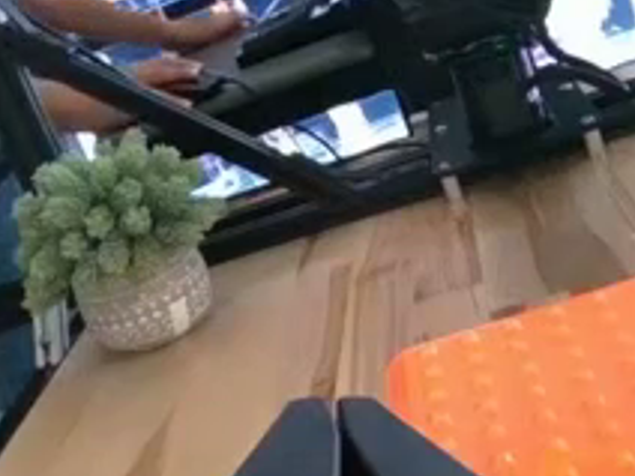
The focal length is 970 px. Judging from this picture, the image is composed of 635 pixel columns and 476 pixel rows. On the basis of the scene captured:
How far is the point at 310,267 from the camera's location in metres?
0.710

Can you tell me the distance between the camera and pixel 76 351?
71.9cm

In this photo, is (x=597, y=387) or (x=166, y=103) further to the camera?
(x=166, y=103)

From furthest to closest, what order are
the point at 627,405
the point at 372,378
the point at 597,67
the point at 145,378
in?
the point at 597,67 > the point at 145,378 > the point at 372,378 > the point at 627,405

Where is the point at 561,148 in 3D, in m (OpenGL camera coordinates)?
(0.179, 0.066, -0.738)

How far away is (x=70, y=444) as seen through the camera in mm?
574

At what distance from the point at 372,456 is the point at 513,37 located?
680mm

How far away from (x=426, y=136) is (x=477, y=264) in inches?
8.46

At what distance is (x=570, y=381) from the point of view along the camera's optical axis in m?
0.330

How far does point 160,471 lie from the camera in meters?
0.506

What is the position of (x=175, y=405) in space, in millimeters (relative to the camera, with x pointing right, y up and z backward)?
(-86, -101, -575)

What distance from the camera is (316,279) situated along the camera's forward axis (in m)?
0.687

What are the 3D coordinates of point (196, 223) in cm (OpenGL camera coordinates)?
(-8.2, 0.9, -64.3)

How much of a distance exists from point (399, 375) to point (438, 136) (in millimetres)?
436

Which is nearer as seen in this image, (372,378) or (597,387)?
(597,387)

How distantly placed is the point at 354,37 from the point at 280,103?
116 mm

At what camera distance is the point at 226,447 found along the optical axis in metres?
0.507

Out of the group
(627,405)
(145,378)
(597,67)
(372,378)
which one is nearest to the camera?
(627,405)

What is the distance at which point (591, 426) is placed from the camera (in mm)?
303

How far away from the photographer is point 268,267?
0.740 meters

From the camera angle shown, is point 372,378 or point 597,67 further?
point 597,67

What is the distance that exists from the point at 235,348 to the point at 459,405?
305mm

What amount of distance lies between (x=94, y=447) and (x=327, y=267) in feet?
0.726
